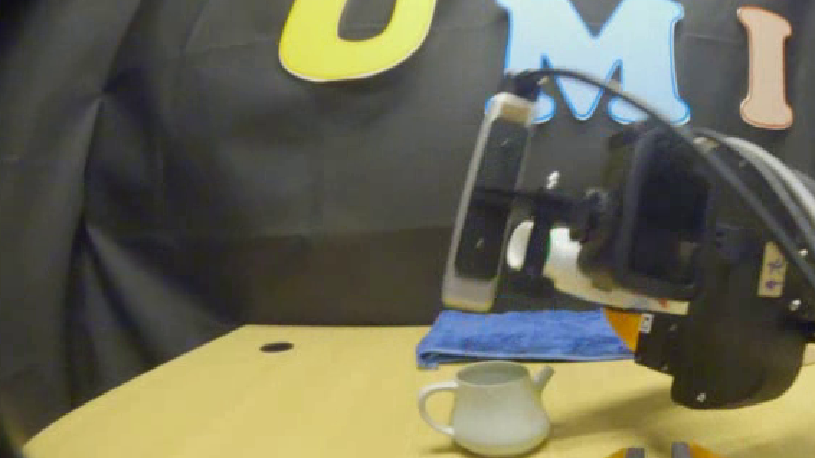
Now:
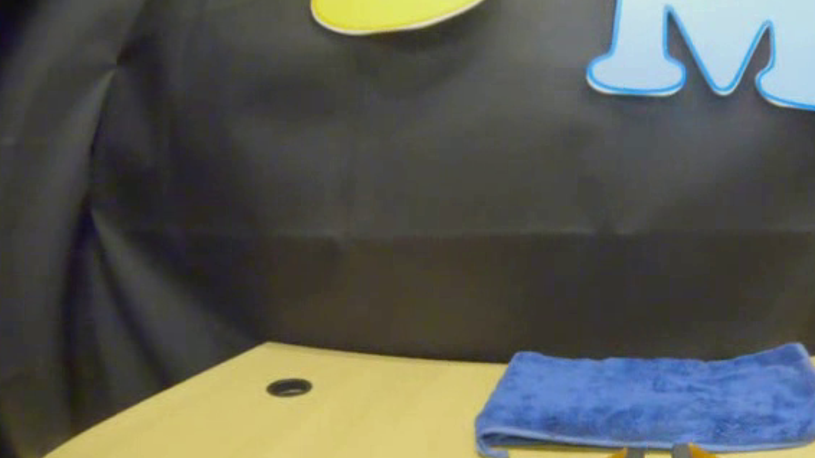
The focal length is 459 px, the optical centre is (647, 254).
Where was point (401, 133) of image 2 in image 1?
[354, 156]
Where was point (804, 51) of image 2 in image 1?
[647, 81]
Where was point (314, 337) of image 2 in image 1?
[286, 318]
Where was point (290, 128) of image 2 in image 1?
[269, 154]
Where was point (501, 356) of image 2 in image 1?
[432, 318]
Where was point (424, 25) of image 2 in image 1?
[368, 75]
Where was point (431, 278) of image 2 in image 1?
[380, 261]
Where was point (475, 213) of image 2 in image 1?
[410, 213]
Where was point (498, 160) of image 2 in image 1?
[425, 174]
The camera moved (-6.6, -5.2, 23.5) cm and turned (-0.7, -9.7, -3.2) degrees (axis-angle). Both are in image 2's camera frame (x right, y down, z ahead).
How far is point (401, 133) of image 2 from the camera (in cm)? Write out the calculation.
In image 1: (354, 156)
Lens distortion: too large to triangulate
Depth by eye ≈ 50.4 cm
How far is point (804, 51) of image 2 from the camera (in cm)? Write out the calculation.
In image 1: (647, 81)
Lens distortion: too large to triangulate
Depth by eye ≈ 59.2 cm
